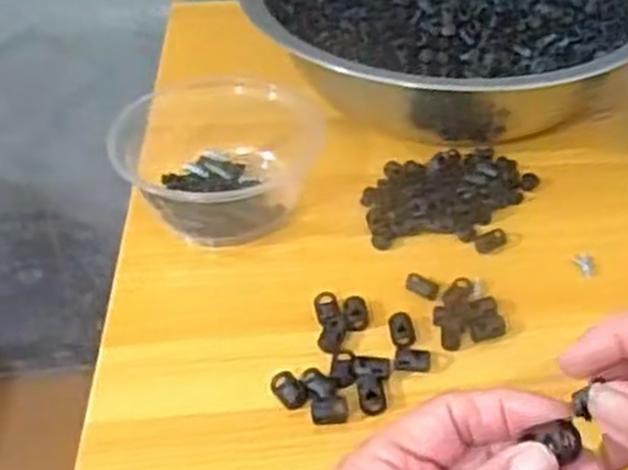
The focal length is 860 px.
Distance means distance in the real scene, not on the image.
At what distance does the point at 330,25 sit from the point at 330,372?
0.349 meters

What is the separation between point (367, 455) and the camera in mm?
287

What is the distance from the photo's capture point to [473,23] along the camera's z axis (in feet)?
2.374

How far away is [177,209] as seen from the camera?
550 mm

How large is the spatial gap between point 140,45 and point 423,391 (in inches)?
21.87

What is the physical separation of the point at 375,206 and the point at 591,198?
0.501 ft

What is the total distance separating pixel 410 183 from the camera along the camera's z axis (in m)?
0.593

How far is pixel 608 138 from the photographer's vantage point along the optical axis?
0.623m

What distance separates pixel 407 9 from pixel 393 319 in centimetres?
34.3

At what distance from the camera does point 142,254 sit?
1.870ft

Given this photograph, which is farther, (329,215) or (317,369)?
(329,215)

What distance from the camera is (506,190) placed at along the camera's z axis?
1.937 feet

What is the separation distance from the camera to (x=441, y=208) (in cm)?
57.2

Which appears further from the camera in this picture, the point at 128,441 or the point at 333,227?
the point at 333,227

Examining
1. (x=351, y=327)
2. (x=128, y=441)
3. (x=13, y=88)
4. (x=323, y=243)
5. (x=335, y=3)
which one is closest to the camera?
(x=128, y=441)

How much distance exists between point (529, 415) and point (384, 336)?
0.694ft

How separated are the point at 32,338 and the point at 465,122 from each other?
716 millimetres

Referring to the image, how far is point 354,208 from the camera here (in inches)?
23.16

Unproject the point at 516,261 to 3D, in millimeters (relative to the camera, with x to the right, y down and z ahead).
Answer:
(130, 18, 541)

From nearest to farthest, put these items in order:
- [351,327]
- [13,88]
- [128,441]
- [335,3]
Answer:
1. [128,441]
2. [351,327]
3. [335,3]
4. [13,88]

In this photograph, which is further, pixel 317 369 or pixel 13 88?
pixel 13 88

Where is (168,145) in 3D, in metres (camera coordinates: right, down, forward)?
(-0.105, -0.066, 0.645)

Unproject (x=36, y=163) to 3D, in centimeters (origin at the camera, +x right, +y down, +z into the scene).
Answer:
(-29.6, -7.9, 97.0)
